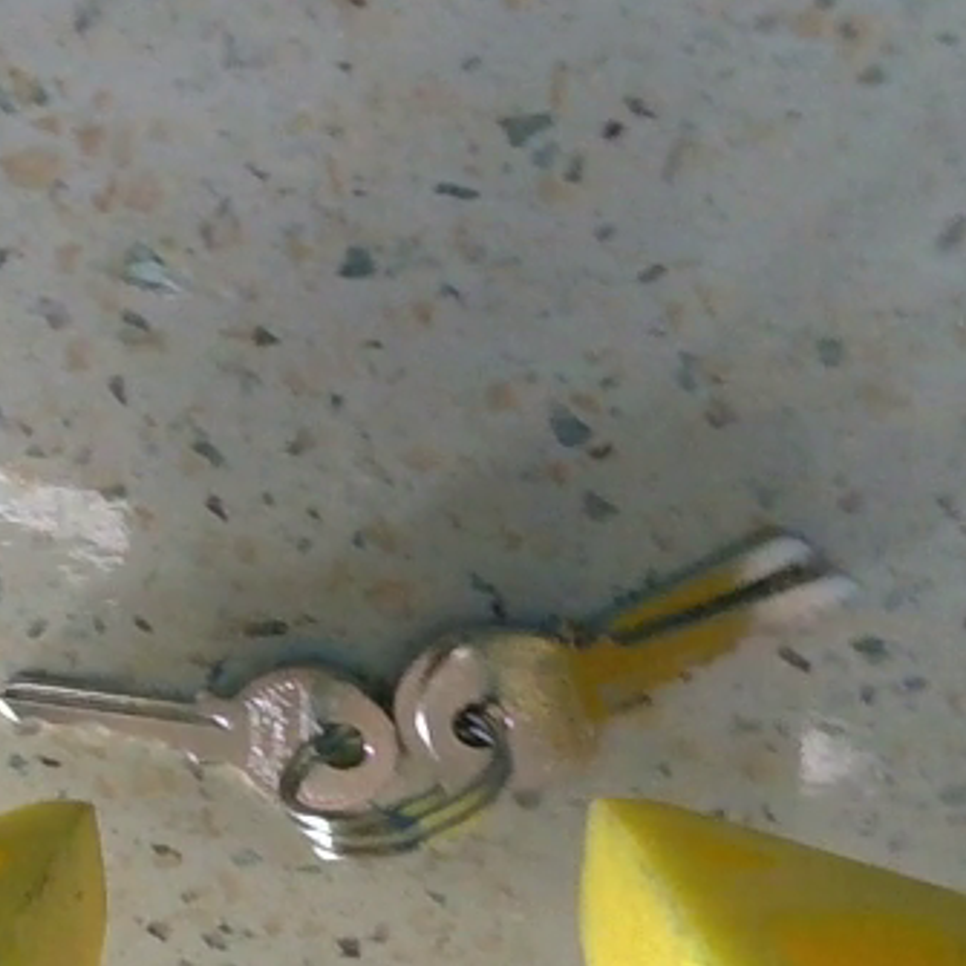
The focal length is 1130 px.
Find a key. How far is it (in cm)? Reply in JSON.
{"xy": [546, 687], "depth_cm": 10.3}
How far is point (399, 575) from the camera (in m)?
0.10
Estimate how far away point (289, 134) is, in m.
0.10
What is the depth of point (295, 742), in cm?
10.9
